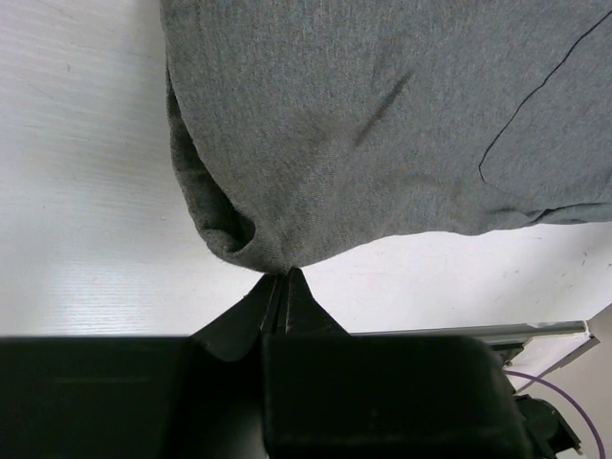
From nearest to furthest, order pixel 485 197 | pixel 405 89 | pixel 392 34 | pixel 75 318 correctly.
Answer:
pixel 392 34 < pixel 405 89 < pixel 75 318 < pixel 485 197

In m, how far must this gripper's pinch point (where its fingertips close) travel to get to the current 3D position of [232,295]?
0.158

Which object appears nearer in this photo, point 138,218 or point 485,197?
point 138,218

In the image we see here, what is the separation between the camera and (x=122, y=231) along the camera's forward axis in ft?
0.735

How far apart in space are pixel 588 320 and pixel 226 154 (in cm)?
78.0

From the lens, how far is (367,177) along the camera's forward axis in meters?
0.247

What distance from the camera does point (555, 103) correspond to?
259 mm

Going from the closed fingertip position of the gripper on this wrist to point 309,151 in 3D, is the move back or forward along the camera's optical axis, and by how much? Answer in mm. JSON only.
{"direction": "forward", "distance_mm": 67}

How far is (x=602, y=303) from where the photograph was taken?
600 millimetres

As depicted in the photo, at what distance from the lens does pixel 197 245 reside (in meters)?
0.250

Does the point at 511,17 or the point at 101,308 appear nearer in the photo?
the point at 511,17

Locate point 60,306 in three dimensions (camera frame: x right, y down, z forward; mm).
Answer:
(-160, 49, 251)

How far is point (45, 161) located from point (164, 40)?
8.4 centimetres

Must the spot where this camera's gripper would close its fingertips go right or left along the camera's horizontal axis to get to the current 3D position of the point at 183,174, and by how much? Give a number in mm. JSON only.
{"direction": "left", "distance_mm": 53}

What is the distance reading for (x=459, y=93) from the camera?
0.755 ft

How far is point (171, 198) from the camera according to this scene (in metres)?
0.219

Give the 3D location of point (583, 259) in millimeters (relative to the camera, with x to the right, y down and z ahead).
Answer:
(352, 33, 458)

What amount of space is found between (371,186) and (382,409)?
9.11 inches

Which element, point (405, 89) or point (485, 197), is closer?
point (405, 89)

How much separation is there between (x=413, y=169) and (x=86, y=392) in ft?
0.835

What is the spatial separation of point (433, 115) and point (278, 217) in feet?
0.387

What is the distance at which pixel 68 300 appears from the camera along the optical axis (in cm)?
24.9

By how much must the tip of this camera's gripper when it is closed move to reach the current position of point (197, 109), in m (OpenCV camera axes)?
(-0.044, -0.077, 0.032)

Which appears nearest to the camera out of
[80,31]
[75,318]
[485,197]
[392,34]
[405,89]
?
[80,31]

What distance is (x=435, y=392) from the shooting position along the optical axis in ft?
0.102

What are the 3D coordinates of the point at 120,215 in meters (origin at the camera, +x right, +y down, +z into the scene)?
(-0.103, -0.010, 0.216)

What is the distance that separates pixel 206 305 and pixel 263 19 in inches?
8.19
